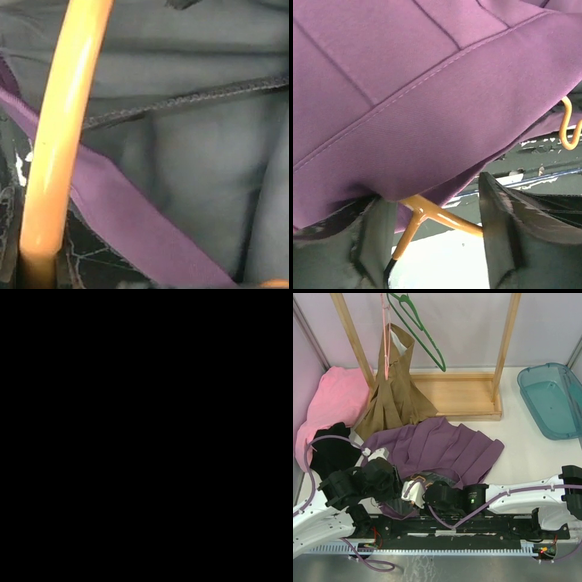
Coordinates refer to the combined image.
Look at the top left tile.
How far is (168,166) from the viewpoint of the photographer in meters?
0.238

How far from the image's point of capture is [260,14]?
9.30 inches

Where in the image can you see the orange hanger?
(67, 107)

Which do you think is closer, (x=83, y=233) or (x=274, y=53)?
(x=83, y=233)

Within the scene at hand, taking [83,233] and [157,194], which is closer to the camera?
[83,233]

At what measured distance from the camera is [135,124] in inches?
9.20

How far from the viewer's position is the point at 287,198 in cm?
23.8

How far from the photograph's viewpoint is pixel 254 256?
0.240 metres

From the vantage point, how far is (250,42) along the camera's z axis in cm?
23.7

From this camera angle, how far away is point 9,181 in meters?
0.228

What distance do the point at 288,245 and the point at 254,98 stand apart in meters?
0.068

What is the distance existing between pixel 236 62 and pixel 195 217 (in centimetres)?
7.5

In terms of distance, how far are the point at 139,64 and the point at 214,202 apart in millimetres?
73

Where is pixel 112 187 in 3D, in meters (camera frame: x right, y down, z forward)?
(-0.015, 0.019, 0.219)

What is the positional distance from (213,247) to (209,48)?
0.302 feet

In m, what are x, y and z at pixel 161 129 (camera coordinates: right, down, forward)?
(0.007, -0.007, 0.236)

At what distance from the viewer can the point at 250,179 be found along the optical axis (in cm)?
24.6
